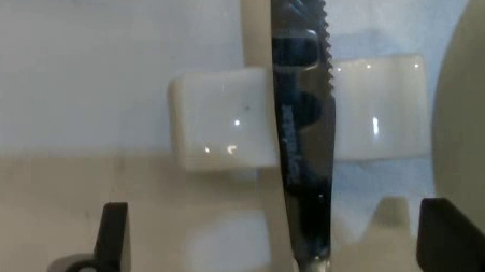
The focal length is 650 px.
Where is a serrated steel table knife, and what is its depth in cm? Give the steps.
Position in the image: (305, 105)
Opposite edges: (274, 91), (330, 88)
Apparent span = √((330 − 274)² + (91 − 88)²) = 56 px
True span ≈ 1.7 cm
Distance from the camera = focal length × true span ÷ apparent span = 650 × 1.7 ÷ 56 = 19.7 cm
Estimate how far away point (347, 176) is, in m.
0.213
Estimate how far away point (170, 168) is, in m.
0.218
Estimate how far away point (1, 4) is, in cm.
22.4
